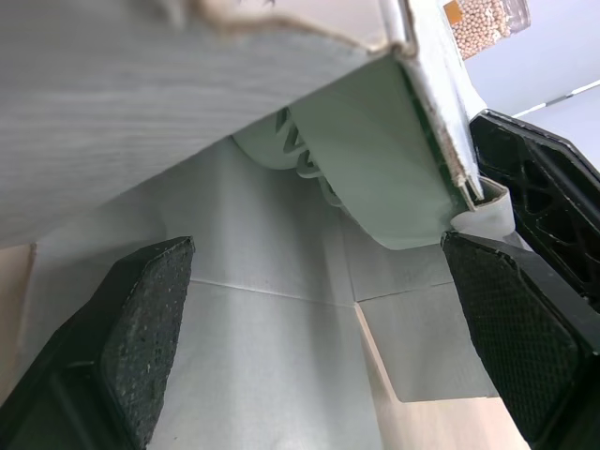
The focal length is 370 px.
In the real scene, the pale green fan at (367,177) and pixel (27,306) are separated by 77 mm, point to point.
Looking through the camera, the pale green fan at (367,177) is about 92 mm away.
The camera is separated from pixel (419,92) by 60 mm.
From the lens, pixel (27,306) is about 71 mm away.
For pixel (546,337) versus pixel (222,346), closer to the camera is pixel (546,337).
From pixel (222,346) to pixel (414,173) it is 73 mm.
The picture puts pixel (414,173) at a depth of 85 mm.
